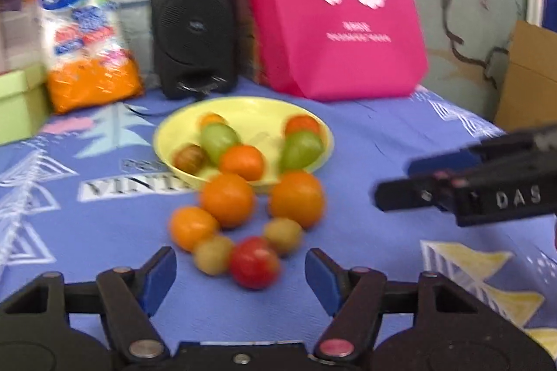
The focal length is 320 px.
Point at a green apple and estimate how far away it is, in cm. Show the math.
Position in the image: (217, 136)
Opposite edges: (205, 151), (230, 127)
Size in the image = √((230 - 205)² + (151 - 127)²) = 35 px
Actual size ≈ 3.3 cm
Depth = focal length × actual size / size in the image = 320 × 3.3 / 35 = 30.2 cm
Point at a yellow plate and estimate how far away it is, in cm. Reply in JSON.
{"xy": [258, 118], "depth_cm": 40.1}
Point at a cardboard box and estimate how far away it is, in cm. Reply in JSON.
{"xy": [6, 108], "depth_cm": 34.1}
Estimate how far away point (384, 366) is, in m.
0.051
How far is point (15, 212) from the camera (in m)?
0.241
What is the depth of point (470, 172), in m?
0.130
